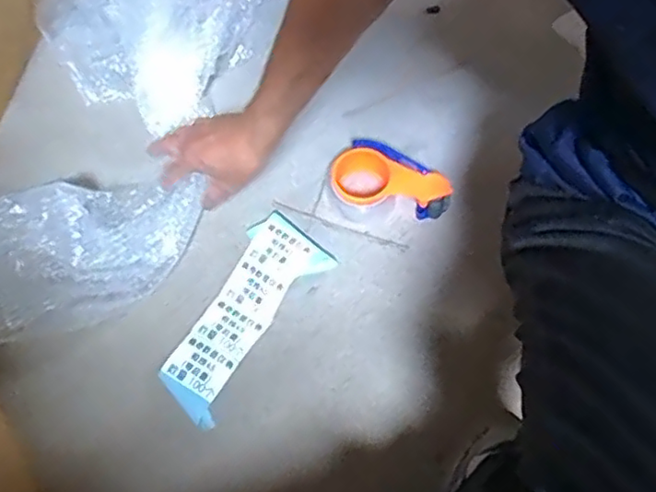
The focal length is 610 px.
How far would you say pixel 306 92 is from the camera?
0.582 metres

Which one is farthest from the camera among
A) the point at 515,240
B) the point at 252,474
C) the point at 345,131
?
the point at 345,131

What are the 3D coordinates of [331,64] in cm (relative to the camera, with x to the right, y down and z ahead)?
(0.3, -16.9, 57.0)

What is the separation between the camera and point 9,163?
0.916m

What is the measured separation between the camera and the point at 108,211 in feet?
2.605

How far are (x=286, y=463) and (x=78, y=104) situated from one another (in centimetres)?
63.1

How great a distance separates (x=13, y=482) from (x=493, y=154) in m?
0.792

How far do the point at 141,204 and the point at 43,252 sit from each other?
133 millimetres

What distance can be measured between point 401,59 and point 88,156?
0.503 metres

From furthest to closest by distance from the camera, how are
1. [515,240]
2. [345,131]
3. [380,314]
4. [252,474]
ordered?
[345,131] → [380,314] → [252,474] → [515,240]

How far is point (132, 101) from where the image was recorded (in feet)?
3.130

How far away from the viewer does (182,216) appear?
818 millimetres

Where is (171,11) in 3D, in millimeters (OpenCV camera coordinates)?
(-211, -317, 828)

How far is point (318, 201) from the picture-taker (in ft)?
2.857

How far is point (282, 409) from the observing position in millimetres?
755

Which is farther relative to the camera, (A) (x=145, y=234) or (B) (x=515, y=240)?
(A) (x=145, y=234)

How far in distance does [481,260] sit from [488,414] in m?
0.195

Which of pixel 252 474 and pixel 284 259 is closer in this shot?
pixel 252 474

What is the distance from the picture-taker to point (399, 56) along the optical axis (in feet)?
3.159

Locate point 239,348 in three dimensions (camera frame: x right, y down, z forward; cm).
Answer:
(-11.3, 13.1, 78.0)

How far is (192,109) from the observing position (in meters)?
0.891

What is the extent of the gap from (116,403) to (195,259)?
0.696 ft

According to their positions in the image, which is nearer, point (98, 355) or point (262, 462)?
point (262, 462)
